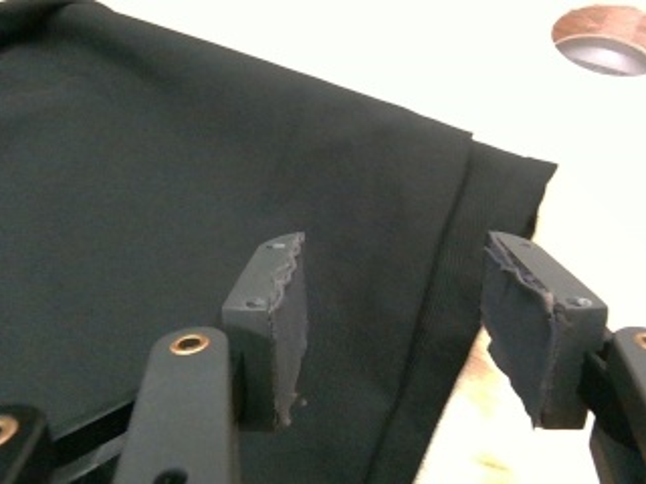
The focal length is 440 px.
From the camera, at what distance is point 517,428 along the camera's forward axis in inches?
4.12

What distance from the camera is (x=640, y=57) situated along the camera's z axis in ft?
0.60

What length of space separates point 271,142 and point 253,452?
0.11 meters

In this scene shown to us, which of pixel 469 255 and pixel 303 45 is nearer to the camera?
pixel 469 255

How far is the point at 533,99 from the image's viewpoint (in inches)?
6.24

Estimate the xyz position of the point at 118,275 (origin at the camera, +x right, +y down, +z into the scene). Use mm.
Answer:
(-66, 11, 147)

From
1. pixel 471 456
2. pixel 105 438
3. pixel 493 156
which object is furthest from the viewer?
pixel 493 156

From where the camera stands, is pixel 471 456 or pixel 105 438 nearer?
pixel 105 438

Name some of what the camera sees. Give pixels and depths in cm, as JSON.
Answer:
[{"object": "black garment", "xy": [134, 152], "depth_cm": 18.0}]

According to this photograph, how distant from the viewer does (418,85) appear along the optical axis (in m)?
0.17

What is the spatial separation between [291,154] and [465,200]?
66 mm

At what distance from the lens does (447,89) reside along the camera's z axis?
6.61 inches

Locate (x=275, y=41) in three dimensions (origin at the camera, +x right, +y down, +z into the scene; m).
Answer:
(-0.021, -0.091, 0.200)

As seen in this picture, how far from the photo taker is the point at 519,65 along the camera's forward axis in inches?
6.66

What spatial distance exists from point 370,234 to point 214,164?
0.07 m

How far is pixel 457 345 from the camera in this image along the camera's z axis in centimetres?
10.2

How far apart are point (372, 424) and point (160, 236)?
98mm

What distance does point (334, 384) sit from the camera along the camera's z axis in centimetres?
10.8
